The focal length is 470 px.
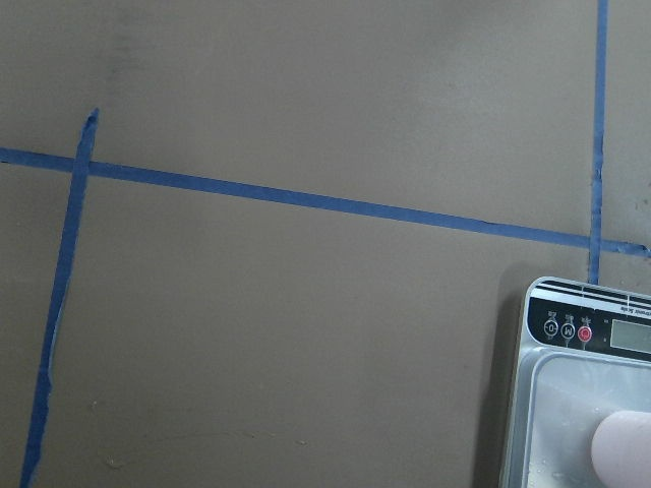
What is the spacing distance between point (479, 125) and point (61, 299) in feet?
1.097

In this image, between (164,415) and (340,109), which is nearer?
(164,415)

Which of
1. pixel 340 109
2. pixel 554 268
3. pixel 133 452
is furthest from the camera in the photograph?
pixel 554 268

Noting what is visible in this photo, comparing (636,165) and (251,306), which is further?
(636,165)

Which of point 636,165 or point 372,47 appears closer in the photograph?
point 372,47

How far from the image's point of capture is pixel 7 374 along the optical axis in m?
0.302

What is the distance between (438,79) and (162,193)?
0.232m

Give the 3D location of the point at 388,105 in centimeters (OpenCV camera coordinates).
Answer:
(4.8, -11.0, 36.9)

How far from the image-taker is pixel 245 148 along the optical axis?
34.4 cm

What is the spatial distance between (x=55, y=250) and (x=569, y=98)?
0.416 meters

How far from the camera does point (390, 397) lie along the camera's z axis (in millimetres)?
349

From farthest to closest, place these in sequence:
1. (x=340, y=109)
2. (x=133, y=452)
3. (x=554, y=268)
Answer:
(x=554, y=268)
(x=340, y=109)
(x=133, y=452)

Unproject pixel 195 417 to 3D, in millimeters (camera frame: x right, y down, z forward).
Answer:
(-89, 116, 322)

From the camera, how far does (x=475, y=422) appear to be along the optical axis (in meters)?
0.360

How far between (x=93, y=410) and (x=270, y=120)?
0.765 feet

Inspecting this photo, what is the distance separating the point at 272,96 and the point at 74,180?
0.491 feet

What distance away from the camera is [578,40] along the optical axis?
408 millimetres

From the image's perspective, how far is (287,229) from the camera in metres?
0.345

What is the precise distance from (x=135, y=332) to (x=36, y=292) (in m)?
0.069

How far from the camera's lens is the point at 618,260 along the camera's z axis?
1.302ft

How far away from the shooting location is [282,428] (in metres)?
0.332

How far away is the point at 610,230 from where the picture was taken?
0.398 meters

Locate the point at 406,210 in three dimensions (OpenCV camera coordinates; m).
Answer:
(0.062, -0.028, 0.364)
